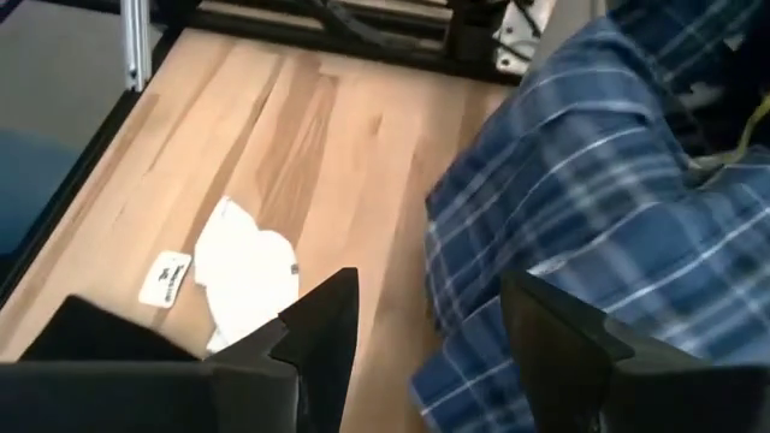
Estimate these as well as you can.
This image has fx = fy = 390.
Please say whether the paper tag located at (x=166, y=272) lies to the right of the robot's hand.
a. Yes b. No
b

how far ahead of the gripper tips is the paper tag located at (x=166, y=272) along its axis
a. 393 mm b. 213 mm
b

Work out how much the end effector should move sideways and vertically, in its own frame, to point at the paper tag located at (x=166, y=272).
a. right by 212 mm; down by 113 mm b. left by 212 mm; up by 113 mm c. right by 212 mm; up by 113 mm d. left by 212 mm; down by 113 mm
d

